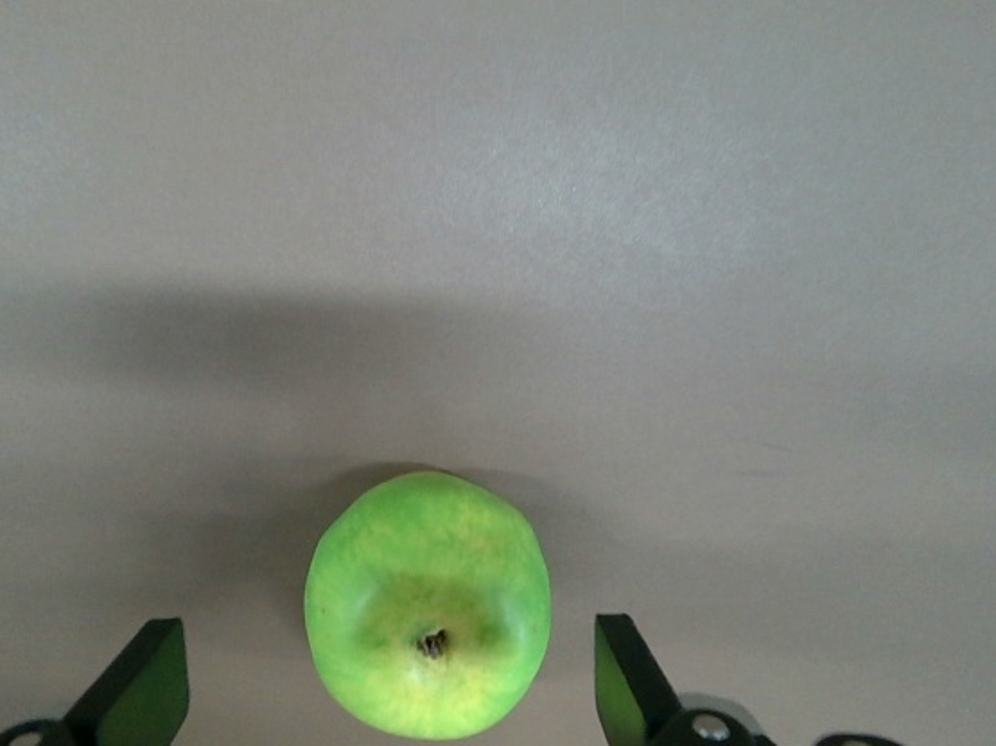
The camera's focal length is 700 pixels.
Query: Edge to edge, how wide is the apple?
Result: 7.3 cm
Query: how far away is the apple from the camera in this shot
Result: 19.0 cm
